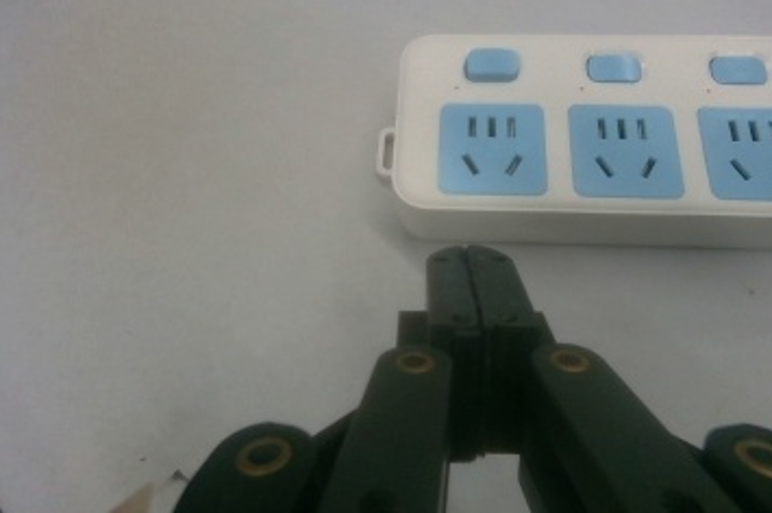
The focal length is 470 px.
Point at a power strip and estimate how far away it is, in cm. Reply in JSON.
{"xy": [614, 140], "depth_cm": 15.0}
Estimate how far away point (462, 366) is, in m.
0.080
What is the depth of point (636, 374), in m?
0.154
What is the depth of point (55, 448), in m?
0.154
